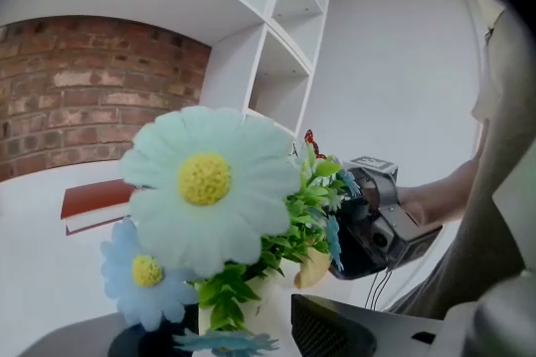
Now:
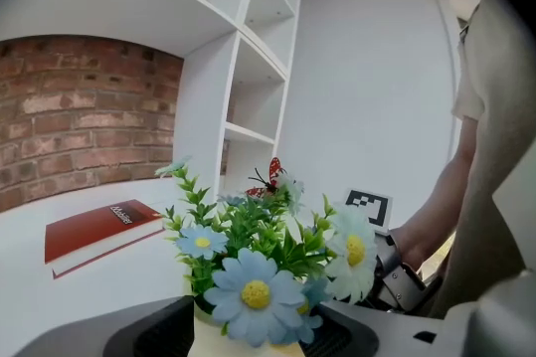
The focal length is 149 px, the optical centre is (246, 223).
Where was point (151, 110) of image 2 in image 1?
[177, 94]
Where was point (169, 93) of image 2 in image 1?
[195, 79]
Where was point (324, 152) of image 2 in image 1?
[344, 151]
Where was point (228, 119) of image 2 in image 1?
[250, 107]
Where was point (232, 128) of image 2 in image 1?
[253, 115]
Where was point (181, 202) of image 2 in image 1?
hidden
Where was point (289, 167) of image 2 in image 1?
hidden
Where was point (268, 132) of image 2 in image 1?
[289, 124]
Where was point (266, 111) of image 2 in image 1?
[288, 104]
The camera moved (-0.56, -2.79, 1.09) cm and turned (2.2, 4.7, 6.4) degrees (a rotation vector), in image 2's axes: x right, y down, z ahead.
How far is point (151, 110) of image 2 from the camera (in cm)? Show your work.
Match in image 1: (177, 94)
Lens distortion: too large to triangulate
Depth by eye ≈ 39.5 cm
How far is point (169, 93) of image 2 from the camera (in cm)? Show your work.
Match in image 1: (195, 79)
Lens distortion: too large to triangulate
Depth by eye ≈ 40.9 cm
